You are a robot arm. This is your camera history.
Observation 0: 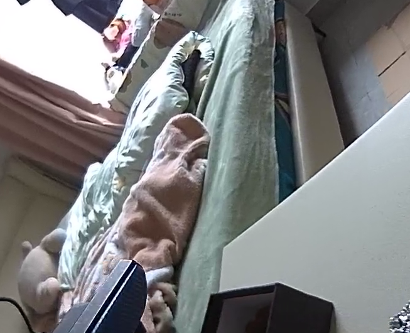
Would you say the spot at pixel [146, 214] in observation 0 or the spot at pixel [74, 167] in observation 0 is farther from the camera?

The spot at pixel [74, 167] in observation 0.

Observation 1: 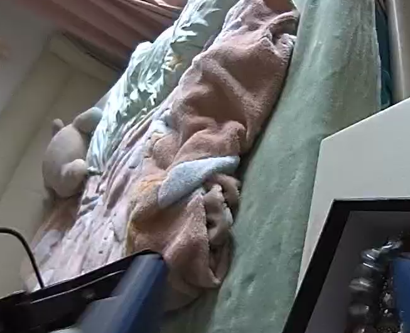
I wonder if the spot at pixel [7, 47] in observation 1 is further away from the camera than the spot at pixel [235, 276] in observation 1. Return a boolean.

True

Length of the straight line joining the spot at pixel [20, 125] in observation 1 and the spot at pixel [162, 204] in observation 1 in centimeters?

About 212 cm.

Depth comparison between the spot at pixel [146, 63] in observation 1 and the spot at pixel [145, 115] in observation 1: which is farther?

The spot at pixel [146, 63] in observation 1.

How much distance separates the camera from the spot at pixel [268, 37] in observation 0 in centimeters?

About 113 cm.

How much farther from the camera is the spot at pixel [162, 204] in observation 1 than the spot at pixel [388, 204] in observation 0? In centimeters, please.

17 cm.

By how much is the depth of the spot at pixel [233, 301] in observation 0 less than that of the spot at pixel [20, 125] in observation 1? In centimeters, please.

188 cm.

